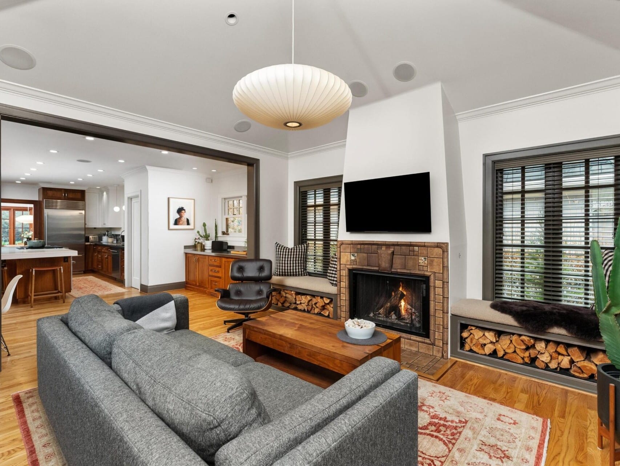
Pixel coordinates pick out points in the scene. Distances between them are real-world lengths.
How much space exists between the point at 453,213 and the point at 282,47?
2.30 meters

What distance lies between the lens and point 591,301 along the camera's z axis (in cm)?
293

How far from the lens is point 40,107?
300 cm

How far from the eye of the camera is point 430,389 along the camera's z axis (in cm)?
255

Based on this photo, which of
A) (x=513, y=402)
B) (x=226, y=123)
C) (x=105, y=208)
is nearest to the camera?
(x=513, y=402)

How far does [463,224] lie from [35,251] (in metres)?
6.56

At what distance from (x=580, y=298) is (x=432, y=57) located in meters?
2.61

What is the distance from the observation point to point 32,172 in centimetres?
713

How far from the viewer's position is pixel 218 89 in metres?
3.51

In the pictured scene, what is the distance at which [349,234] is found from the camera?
12.8ft

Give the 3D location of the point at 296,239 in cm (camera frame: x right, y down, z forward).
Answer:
(-23, 10, 529)

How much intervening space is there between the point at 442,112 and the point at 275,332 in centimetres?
260

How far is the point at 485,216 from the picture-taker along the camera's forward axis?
3.44 meters

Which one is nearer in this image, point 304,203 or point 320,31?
point 320,31

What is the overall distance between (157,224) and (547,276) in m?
6.31

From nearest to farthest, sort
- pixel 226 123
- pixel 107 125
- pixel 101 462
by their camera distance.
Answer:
pixel 101 462, pixel 107 125, pixel 226 123

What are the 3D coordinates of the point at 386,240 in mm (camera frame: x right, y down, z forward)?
(858, 79, 3574)

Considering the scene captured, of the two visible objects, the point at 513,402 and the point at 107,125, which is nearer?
the point at 513,402

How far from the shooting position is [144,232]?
21.2ft

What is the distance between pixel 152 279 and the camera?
6312 millimetres

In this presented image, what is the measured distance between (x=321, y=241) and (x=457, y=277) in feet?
7.25

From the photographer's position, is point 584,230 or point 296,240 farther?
point 296,240

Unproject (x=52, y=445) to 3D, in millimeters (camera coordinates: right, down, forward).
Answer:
(-1542, 1268, 1919)
